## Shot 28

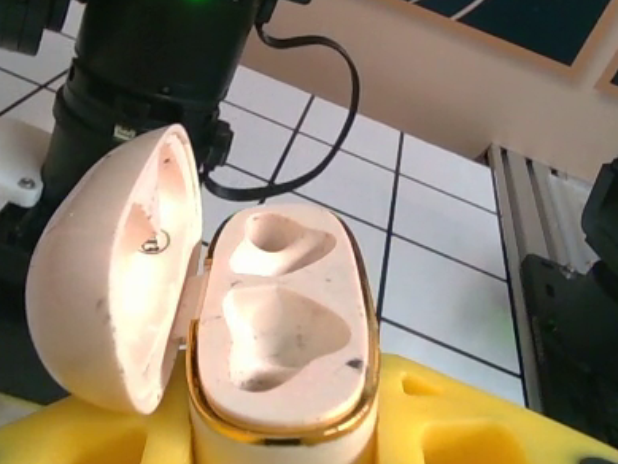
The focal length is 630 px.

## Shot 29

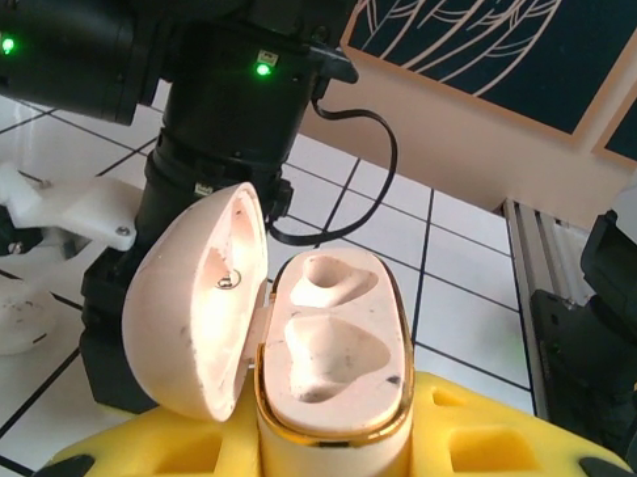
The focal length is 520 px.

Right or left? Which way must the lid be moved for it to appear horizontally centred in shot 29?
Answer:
right
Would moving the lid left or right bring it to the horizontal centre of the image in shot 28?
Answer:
right
